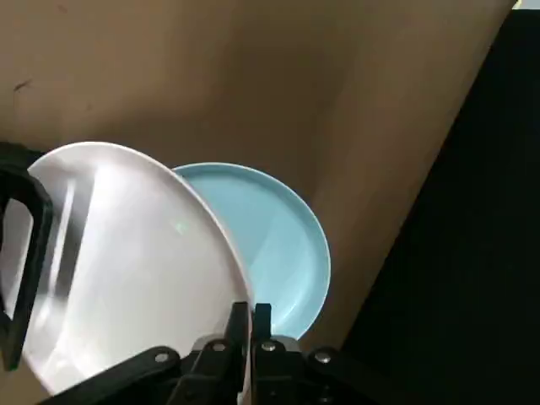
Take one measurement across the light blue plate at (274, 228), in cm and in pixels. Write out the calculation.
True size ≈ 14.4 cm
Opposite edges: (226, 163), (317, 313)
Size in pixels = √((317 − 226)² + (313 − 163)²) = 175 px
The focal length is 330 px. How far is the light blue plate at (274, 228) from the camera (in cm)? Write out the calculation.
Distance = focal length × true size / size in pixels = 330 × 14.4 / 175 = 27.2 cm
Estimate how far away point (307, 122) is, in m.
0.362
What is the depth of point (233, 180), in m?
0.256
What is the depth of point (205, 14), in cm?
24.2
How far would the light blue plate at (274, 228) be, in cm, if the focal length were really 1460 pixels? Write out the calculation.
Distance = focal length × true size / size in pixels = 1460 × 14.4 / 175 = 120.1 cm
